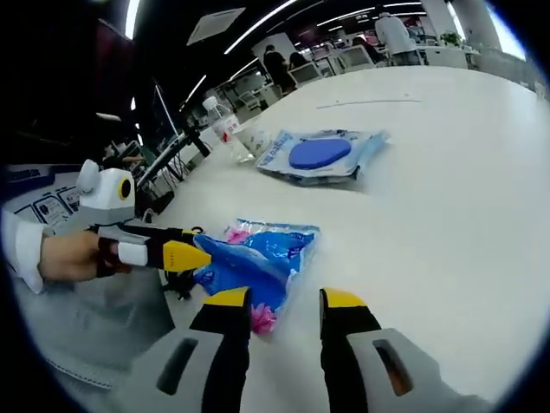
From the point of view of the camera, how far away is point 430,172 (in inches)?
5.64

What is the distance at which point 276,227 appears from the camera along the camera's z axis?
0.686 ft

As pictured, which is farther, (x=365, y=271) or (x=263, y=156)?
(x=263, y=156)

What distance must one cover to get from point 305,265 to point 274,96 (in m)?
4.523

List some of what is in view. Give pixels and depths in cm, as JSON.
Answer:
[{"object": "pack", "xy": [254, 263], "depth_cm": 14.7}]

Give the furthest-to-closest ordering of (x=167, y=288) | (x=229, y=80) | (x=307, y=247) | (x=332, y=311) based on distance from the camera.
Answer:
(x=229, y=80)
(x=167, y=288)
(x=307, y=247)
(x=332, y=311)

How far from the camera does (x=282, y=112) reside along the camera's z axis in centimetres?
62.7

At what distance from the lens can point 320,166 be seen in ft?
0.790

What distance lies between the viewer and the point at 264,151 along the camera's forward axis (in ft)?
1.154

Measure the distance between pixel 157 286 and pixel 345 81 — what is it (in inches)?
37.07

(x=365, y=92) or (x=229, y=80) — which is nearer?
(x=365, y=92)

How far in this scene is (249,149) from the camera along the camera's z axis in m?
0.354

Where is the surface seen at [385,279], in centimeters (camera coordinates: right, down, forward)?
(8.2, 5.4, 10.9)

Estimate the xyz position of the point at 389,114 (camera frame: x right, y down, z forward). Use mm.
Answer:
(214, -177, 264)

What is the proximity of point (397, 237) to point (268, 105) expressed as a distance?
4.759 meters

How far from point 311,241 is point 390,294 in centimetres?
8.2

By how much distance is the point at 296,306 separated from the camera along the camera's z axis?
0.433 feet

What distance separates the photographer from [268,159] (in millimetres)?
331
